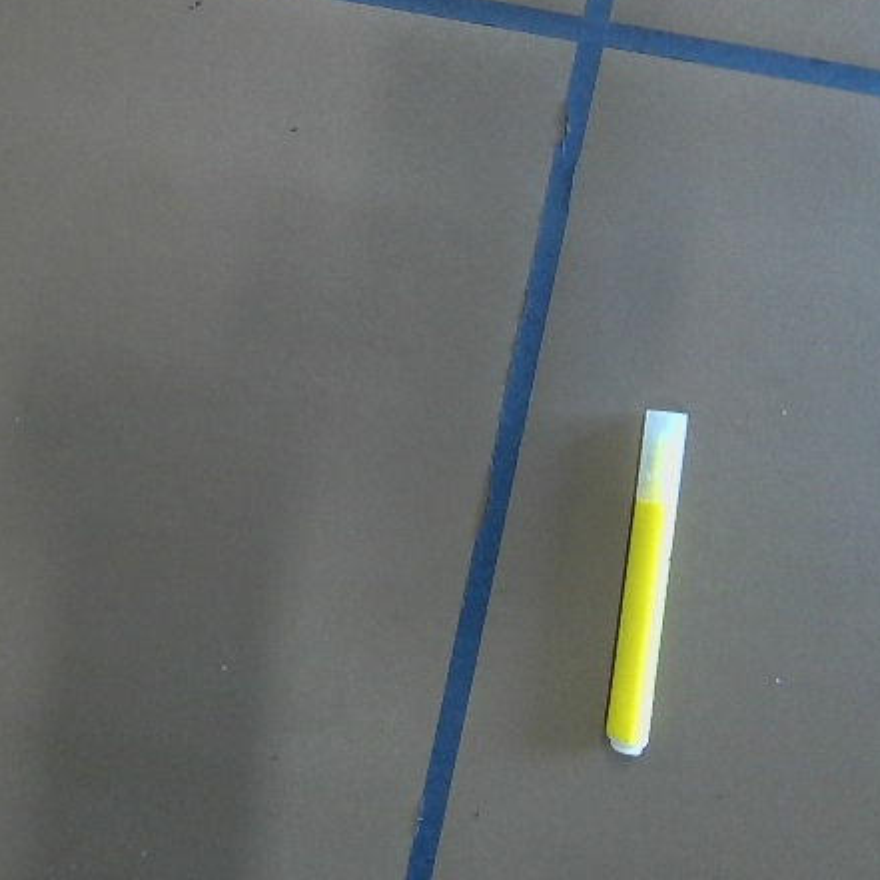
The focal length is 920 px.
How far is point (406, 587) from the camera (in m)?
0.368
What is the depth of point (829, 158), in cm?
36.1
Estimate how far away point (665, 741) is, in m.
0.362
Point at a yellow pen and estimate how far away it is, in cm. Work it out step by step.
Location: (631, 709)
Edges: (624, 752), (667, 412)
Apparent span = √((667 − 624)² + (752 − 412)²) = 343 px
Actual span ≈ 13.2 cm
Distance from the camera = focal length × actual span ÷ apparent span = 920 × 13.2 ÷ 343 = 35.4 cm
